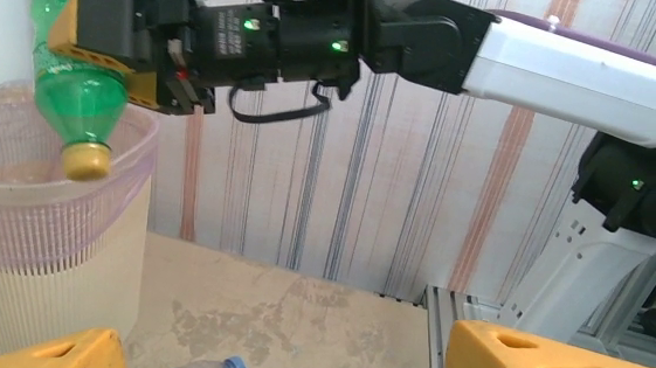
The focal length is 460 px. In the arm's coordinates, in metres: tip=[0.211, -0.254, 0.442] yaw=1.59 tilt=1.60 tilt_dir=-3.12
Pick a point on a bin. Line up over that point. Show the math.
Bin: at (25, 262)
Going straight down, the gripper lands: below the picture
Error right in the picture: about -0.213 m
Error up in the picture: about 0.272 m
Picture right, in the arm's axes = (cos(yaw), sin(yaw)) = (cos(1.59), sin(1.59)) = (-0.019, 1.000)
Picture up, in the arm's axes = (-sin(yaw), cos(yaw)) = (-1.000, -0.019)
Move = error right * picture right + error up * picture up = -0.213 * (-0.019, 1.000) + 0.272 * (-1.000, -0.019) = (-0.268, -0.218) m
New position = tip + move = (0.211, -0.254) + (-0.268, -0.218) = (-0.057, -0.472) m
Length of the move = sqrt((-0.268)^2 + (-0.218)^2) = 0.345 m
Lined up before moving (within 0.02 m)? 0.345 >= 0.02, so no
